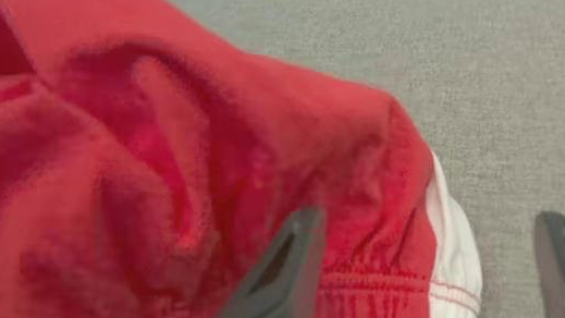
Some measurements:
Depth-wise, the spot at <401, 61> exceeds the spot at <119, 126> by five inches.
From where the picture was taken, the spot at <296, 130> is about four inches away.
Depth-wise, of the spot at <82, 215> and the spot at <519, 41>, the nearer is the spot at <82, 215>.
